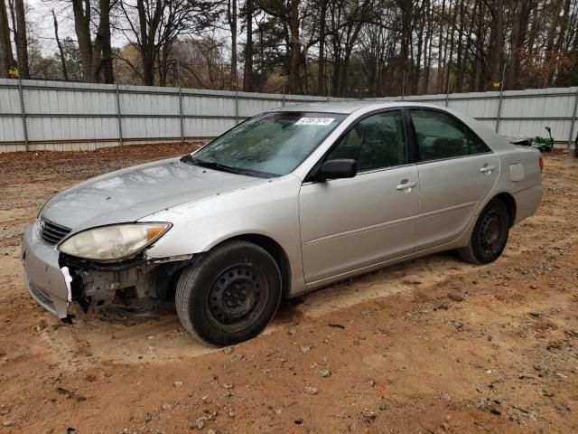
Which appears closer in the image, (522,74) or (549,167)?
(549,167)

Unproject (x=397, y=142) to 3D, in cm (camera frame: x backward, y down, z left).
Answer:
(-372, -62, -91)

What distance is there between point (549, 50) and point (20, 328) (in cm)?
2791

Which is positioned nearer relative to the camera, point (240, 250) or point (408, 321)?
point (240, 250)

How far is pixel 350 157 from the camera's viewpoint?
337 cm

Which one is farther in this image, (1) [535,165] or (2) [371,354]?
(1) [535,165]

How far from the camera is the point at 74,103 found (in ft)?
48.9

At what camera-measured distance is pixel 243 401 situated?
2379 mm

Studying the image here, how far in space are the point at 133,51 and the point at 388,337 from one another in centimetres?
3783

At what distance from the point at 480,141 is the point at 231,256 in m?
2.88

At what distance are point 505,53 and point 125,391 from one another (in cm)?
3339

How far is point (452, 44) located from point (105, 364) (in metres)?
33.5

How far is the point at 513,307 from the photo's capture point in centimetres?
359

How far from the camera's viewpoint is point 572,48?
27.8 metres

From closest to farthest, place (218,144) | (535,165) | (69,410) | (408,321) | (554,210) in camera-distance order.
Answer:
(69,410) < (408,321) < (218,144) < (535,165) < (554,210)

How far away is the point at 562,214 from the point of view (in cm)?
687

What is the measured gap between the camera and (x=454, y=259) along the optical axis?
4711 millimetres

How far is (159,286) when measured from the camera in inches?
108

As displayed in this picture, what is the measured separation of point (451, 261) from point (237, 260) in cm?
276

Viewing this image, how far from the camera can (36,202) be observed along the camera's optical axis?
722 centimetres

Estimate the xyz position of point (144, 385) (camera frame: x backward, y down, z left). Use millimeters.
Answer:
(-2512, 950, 818)

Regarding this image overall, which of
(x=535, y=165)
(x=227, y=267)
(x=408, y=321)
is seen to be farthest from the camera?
(x=535, y=165)

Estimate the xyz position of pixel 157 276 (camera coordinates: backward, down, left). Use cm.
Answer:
(-273, 36, 81)
